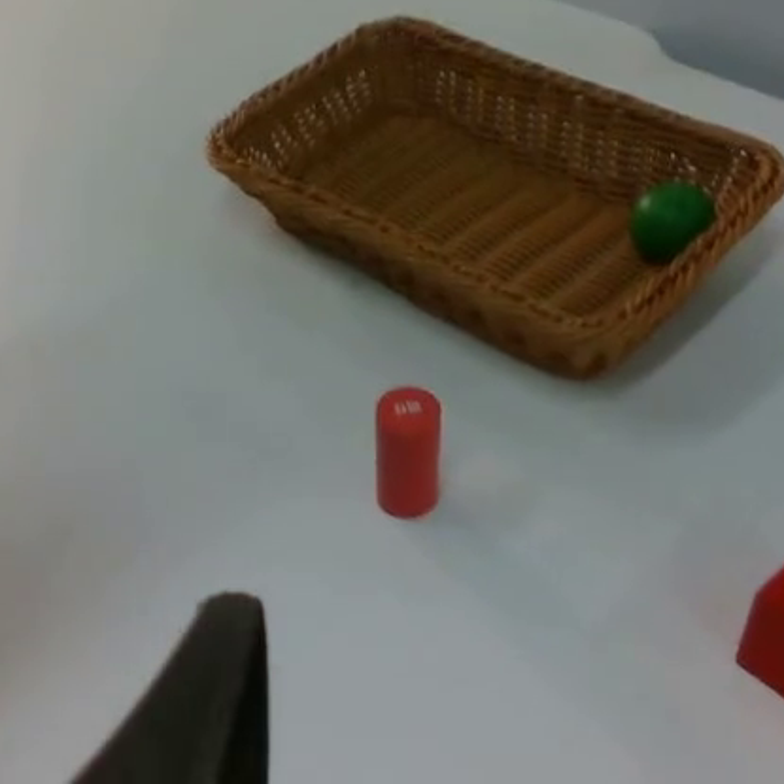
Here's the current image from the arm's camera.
Which side of the ball would you tap to send it toward the middle of the picture, left or right? Right
Trimming one side off the image so that the ball stays in, which side goes, the right or left? Left
